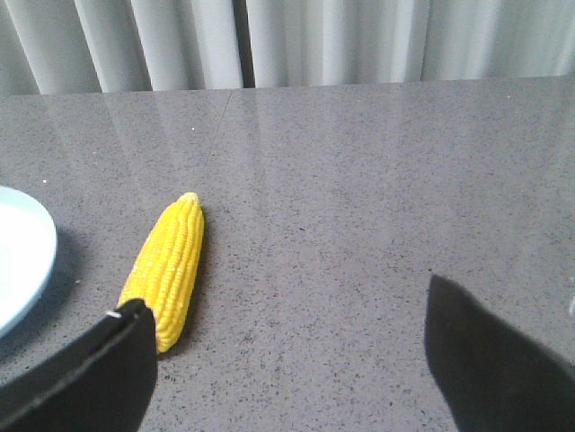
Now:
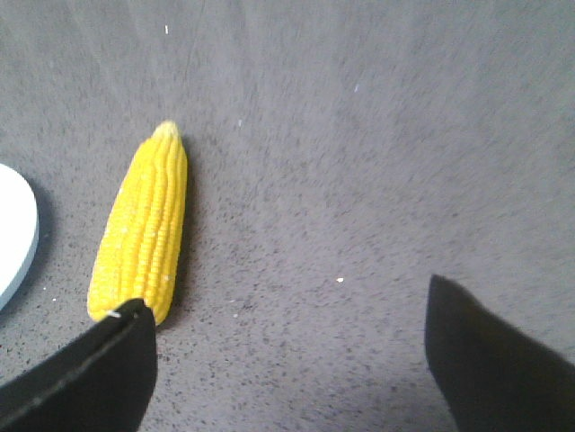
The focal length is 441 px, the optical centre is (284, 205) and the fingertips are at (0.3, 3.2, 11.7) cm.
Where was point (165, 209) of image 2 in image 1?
[184, 253]
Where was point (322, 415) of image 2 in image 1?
[309, 427]
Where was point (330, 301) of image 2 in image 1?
[320, 335]
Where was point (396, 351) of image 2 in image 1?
[377, 376]
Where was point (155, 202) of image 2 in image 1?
[177, 246]
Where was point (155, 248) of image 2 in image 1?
[174, 280]
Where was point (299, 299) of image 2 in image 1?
[294, 333]
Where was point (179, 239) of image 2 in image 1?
[193, 279]
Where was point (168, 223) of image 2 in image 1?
[186, 264]
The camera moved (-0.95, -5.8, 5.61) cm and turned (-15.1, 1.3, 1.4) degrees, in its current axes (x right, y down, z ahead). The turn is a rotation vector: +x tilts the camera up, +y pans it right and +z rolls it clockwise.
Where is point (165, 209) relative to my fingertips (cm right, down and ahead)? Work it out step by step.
Same point in image 1: (184, 253)
Lens distortion: small
Without the rotation = (184, 253) rotated by (15.1, -1.3, -1.4) degrees = (173, 139)
Disparity in y = 139 - 209 = -70 px
Pixels from centre = 139 - 205 = -66 px
Depth = (focal length × move down - pixels from centre × move ahead) / disparity = (441 × (-5.8) - (-66) × 5.61) / (-70) = (-2557.8 - (-370.26)) / (-70) = -2187.54 / (-70) = 31.3 cm
Right of the camera = (x - centre x) × depth / focal length = (165 - 284) × 31.3 / 441 = -8.4 cm
Down from the camera = (y - centre y) × depth / focal length = (209 - 205) × 31.3 / 441 = 0.3 cm
From the fingertips = (right, down, depth) - fingertips = (-8.4, 0.3, 31.3) - (0.3, 3.2, 11.7) = (-8.7, -2.9, 19.6) cm
Between the fingers? no
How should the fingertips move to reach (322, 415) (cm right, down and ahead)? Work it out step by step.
Same point in image 1: (309, 427)
Lens distortion: small
Without the rotation = (309, 427) rotated by (15.1, -1.3, -1.4) degrees = (301, 295)
Disparity in y = 295 - 415 = -120 px
Pixels from centre = 295 - 205 = 90 px
Depth = (focal length × move down - pixels from centre × move ahead) / disparity = (441 × (-5.8) - 90 × 5.61) / (-120) = (-2557.8 - 504.9) / (-120) = -3062.7 / (-120) = 25.5 cm
Right of the camera ≈ 2.1 cm
Down from the camera ≈ 12.0 cm
From the fingertips = (right, down, depth) - fingertips = (2.1, 12.0, 25.5) - (0.3, 3.2, 11.7) = (1.8, 8.8, 13.8) cm
Between the fingers? no
